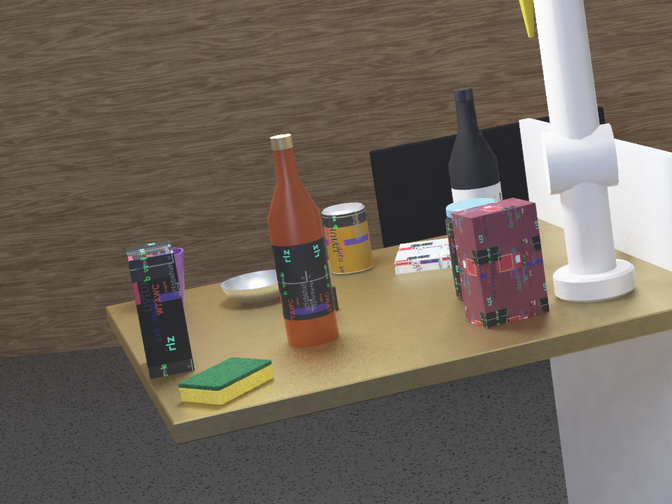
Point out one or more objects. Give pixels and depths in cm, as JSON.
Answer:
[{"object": "can", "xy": [347, 239], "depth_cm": 264.2}, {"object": "bottle", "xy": [299, 255], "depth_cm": 223.7}]

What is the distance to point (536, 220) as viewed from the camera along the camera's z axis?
2.219m

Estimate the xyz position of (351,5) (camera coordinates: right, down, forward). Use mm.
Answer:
(54, -878, 5644)

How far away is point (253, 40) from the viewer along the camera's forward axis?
5.741m

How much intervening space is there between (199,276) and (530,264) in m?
3.857

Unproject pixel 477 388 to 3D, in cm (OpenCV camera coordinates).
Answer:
(44.3, 42.8, 494.4)

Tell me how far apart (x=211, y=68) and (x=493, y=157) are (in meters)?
3.460

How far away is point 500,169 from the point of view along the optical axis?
505.2 centimetres

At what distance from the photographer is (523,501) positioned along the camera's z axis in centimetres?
400.5

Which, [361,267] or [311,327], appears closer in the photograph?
[311,327]

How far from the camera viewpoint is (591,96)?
2246mm

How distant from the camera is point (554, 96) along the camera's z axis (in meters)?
2.249

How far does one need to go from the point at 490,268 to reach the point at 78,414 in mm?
3359

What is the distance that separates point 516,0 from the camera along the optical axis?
553.2 centimetres

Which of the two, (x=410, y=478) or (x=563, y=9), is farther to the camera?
(x=410, y=478)

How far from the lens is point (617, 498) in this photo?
108.94 inches

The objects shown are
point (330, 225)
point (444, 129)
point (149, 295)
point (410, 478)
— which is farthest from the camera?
point (444, 129)

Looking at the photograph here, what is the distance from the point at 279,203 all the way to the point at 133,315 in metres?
0.489
